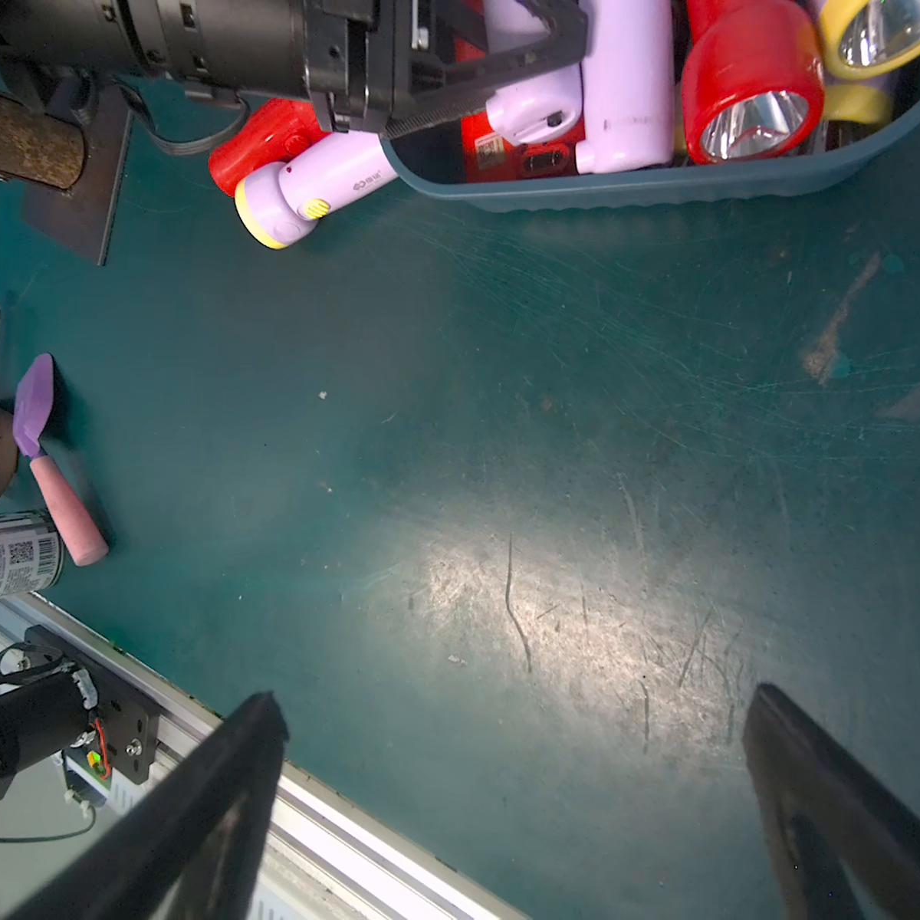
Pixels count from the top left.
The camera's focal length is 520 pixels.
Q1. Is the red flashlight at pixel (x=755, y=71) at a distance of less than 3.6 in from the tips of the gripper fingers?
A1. no

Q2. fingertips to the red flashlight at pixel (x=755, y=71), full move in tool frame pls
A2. right by 3.3 in, up by 4.5 in and forward by 5.4 in

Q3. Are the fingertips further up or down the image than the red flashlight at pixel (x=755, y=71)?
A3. down

